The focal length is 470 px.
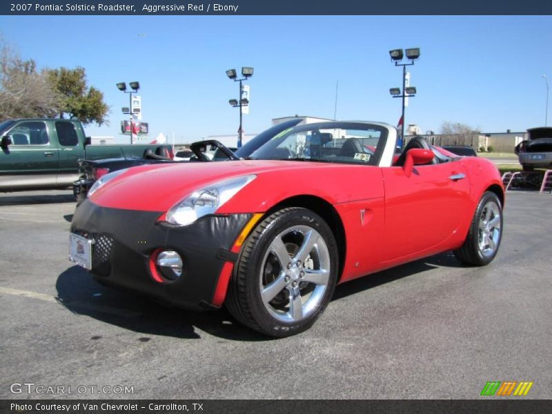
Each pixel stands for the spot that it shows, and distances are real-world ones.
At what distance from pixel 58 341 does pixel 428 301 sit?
8.78 ft

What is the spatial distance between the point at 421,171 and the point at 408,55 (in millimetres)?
17003

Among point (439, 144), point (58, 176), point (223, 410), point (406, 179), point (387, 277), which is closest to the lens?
point (223, 410)

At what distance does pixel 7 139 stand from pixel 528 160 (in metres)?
16.2

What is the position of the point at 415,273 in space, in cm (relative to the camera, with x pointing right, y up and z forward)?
(138, -66, 461)

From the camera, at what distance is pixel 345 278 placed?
10.9ft

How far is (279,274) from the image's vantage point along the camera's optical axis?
112 inches

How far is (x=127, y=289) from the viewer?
2.74 m

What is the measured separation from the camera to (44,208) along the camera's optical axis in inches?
394

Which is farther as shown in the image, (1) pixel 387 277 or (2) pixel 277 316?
(1) pixel 387 277

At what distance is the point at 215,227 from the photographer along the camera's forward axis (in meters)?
2.56

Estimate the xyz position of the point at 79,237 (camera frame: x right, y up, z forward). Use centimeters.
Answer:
(-127, -20, 301)

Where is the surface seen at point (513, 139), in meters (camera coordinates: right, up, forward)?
(39.91, 11.41, 78.31)

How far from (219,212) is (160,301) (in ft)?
2.07

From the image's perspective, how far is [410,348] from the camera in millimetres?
2789

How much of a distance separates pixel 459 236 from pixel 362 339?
6.74ft

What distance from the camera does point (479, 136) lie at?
250ft

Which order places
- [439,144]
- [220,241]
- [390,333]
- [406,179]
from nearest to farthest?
[220,241] < [390,333] < [406,179] < [439,144]

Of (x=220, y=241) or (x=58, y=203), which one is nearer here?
(x=220, y=241)

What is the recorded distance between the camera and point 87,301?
11.3 feet

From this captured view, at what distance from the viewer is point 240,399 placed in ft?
7.09

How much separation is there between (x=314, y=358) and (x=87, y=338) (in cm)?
135

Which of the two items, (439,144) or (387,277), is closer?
(387,277)
